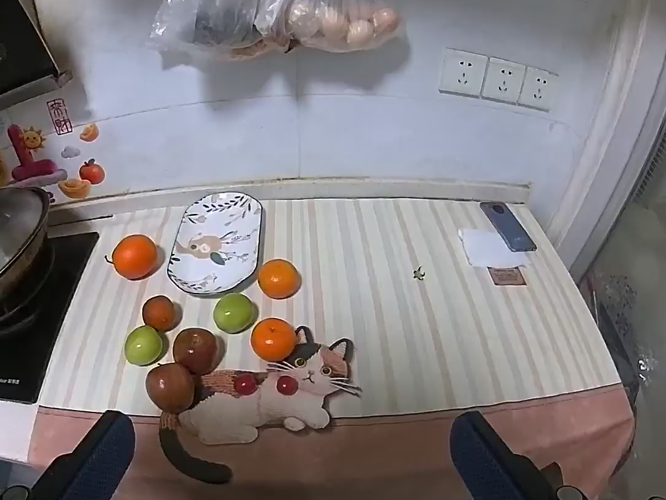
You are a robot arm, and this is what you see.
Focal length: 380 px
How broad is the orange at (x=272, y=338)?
62 millimeters
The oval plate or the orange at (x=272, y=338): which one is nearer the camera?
The orange
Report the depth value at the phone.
693 millimeters
